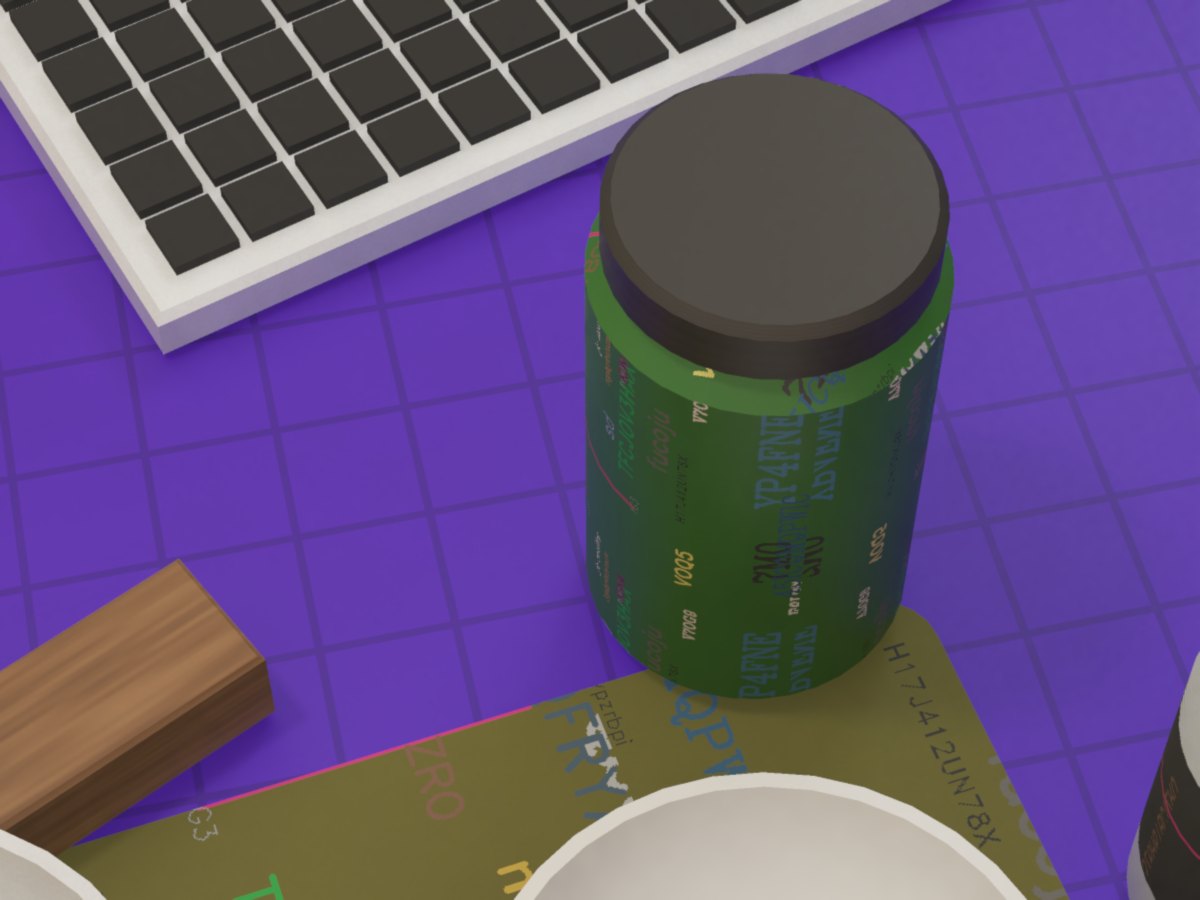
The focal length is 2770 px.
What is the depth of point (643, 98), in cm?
65.6
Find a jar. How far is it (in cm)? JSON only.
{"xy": [760, 379], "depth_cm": 48.7}
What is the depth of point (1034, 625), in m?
0.587
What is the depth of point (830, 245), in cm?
48.5
